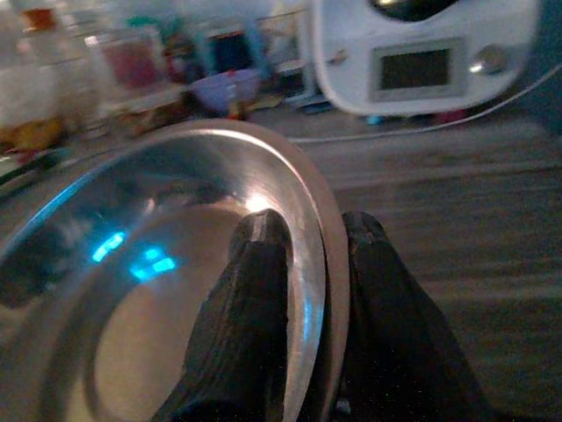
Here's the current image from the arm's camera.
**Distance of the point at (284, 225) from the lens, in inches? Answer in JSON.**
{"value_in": 3.6}

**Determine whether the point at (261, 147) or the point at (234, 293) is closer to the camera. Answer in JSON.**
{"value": "point at (234, 293)"}

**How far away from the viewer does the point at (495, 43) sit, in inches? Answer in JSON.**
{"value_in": 15.4}

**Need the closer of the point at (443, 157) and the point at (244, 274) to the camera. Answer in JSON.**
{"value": "point at (244, 274)"}

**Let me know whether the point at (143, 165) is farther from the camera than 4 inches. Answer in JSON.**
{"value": true}

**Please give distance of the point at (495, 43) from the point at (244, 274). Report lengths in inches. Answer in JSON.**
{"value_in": 17.7}

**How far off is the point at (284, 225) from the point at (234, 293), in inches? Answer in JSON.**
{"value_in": 1.1}

